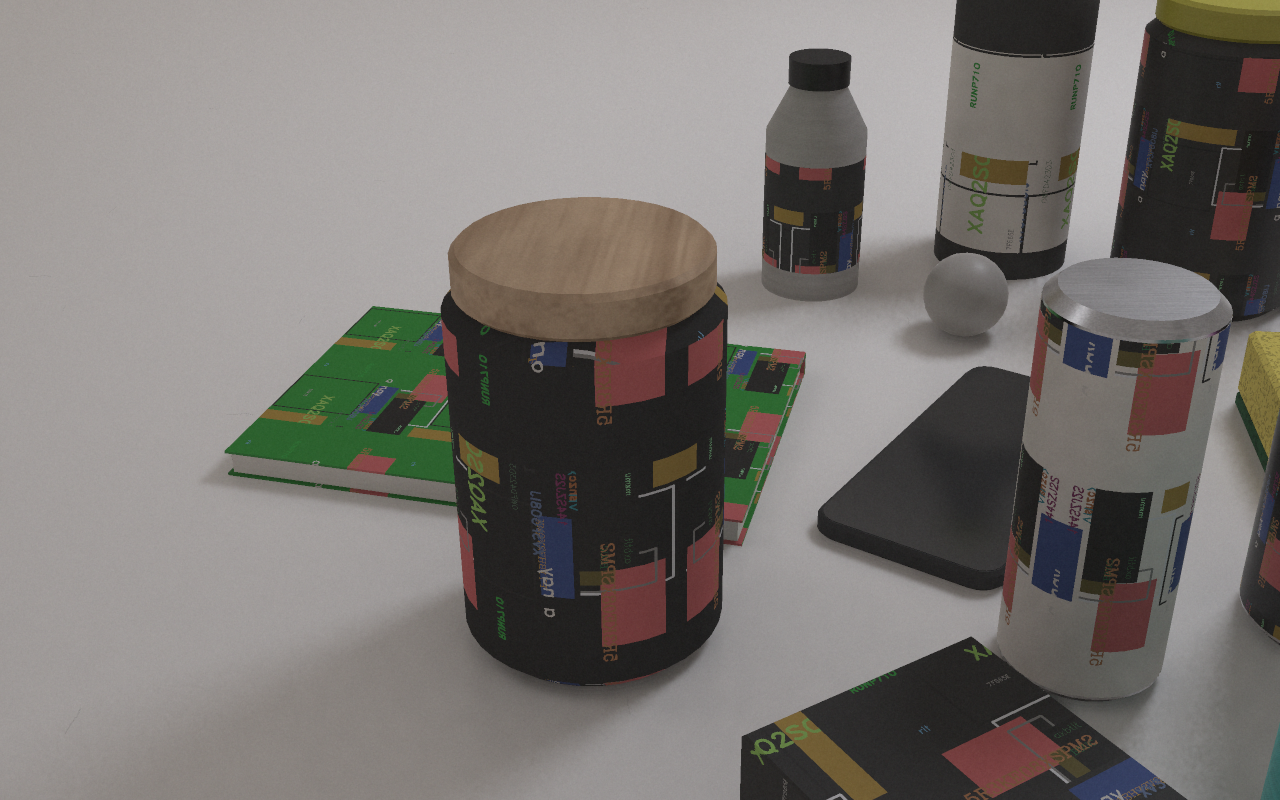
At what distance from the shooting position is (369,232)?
828 millimetres

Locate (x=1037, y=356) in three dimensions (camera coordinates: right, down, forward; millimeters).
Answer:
(118, -13, 430)

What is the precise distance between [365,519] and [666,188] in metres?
0.388

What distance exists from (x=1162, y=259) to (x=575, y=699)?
39.6 cm

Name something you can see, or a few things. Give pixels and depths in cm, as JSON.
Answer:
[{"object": "phone", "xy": [942, 485], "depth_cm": 56.5}, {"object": "jar", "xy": [588, 435], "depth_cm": 42.2}]

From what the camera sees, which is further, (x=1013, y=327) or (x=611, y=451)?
(x=1013, y=327)

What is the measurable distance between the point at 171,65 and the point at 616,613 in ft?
2.782

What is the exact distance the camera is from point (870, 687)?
41.3 centimetres

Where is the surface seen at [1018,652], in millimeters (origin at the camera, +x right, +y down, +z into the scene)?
(122, 81, 468)

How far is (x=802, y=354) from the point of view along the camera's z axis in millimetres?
660

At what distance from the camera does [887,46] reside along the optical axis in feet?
3.849

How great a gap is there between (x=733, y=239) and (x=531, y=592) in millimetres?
399

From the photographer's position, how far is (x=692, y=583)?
0.465 meters

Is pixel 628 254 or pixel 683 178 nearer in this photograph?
pixel 628 254

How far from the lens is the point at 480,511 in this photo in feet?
1.483

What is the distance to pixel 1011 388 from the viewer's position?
0.635m

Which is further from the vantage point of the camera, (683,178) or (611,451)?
(683,178)

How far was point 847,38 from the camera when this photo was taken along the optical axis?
119.7cm
